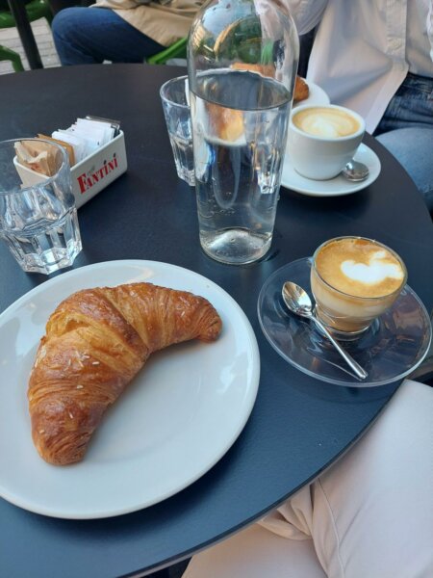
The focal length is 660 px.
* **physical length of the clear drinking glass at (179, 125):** 0.094 m
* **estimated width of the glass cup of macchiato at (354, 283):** 0.064 m
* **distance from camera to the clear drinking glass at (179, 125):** 0.570 m
